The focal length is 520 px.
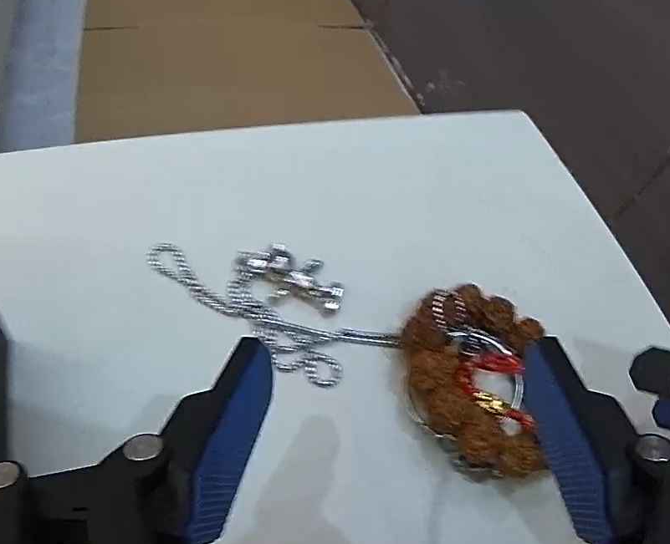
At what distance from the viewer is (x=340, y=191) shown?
0.861 ft

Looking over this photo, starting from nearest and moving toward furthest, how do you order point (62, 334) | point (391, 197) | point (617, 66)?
point (62, 334)
point (391, 197)
point (617, 66)

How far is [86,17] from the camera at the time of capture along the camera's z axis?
91.7 cm

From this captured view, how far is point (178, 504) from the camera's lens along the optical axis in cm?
7.2

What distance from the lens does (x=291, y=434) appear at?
193 millimetres

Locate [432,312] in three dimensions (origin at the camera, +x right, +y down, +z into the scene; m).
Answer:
(0.042, 0.018, 0.218)

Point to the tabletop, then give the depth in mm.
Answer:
(392, 200), 270 mm

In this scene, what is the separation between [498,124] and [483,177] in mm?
59

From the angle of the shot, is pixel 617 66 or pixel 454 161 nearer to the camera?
pixel 454 161

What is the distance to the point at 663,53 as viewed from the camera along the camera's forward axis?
0.523 meters

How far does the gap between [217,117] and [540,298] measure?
0.745 metres

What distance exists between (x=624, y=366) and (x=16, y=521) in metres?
0.280

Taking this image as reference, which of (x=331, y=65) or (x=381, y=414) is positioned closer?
(x=381, y=414)

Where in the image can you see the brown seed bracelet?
(457, 426)

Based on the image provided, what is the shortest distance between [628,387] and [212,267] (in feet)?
0.725

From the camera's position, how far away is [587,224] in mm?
301

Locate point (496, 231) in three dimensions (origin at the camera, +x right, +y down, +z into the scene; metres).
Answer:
(0.090, -0.022, 0.278)

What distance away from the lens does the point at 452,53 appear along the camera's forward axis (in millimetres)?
903

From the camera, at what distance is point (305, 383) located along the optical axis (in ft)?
0.676
